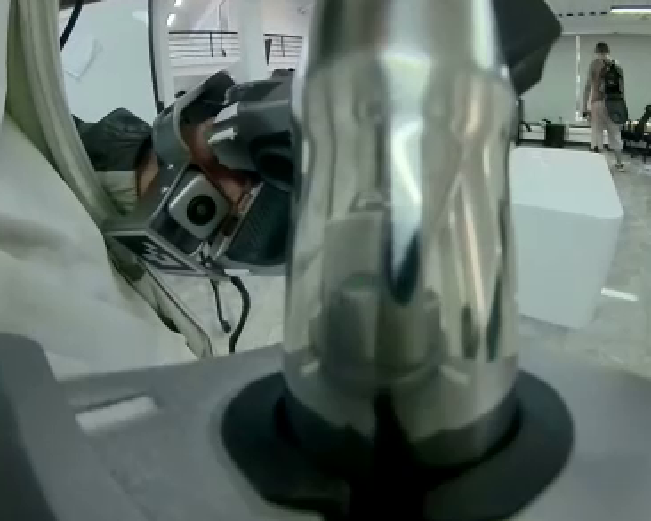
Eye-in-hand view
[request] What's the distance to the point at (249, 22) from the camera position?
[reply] 210.7 cm
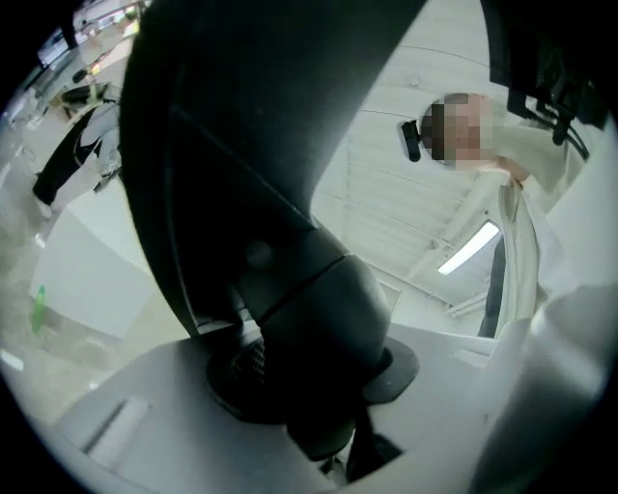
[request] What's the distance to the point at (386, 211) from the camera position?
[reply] 201.9 cm
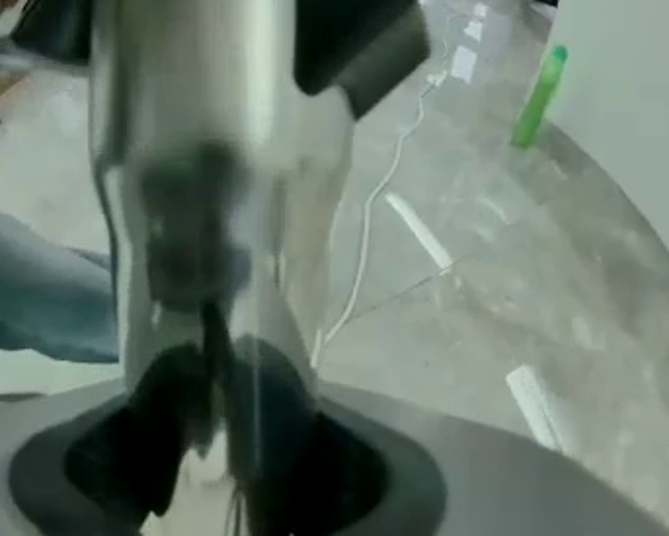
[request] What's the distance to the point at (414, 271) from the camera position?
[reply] 51.8 cm
